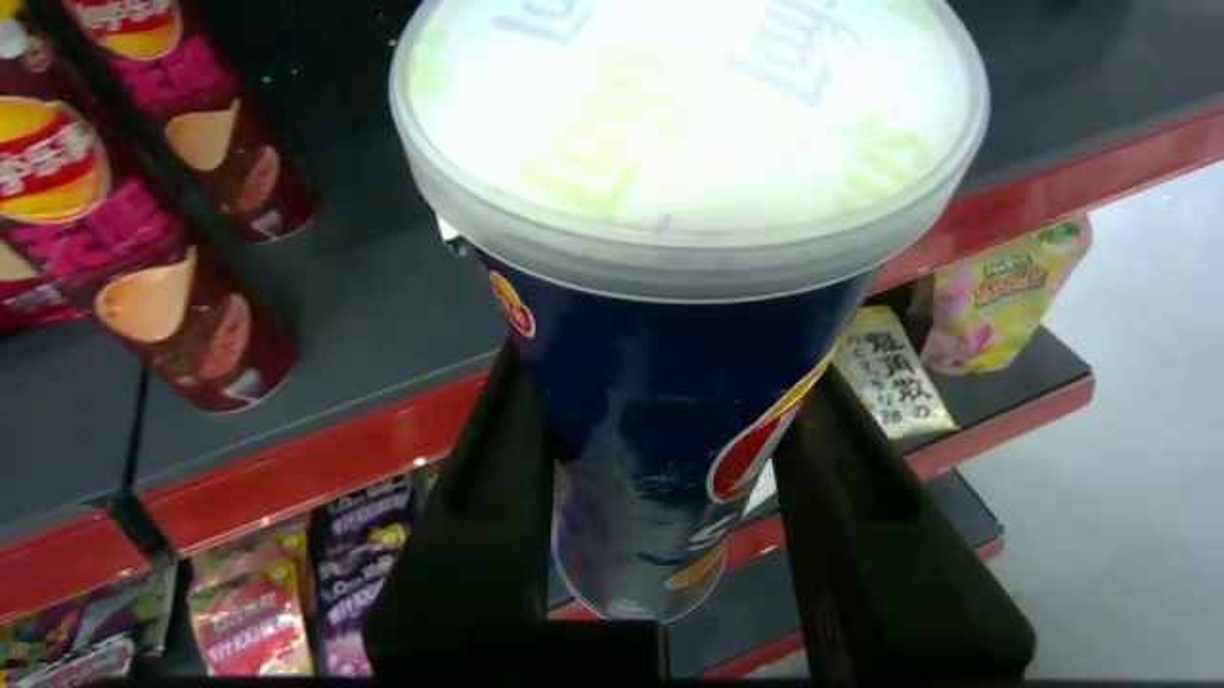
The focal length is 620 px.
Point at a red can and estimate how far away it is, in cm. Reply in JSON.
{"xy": [146, 35], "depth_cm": 33.6}
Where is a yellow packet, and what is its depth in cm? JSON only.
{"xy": [997, 289], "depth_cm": 70.4}
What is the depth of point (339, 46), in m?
0.476
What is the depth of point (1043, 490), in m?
1.214
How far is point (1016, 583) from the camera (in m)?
1.121
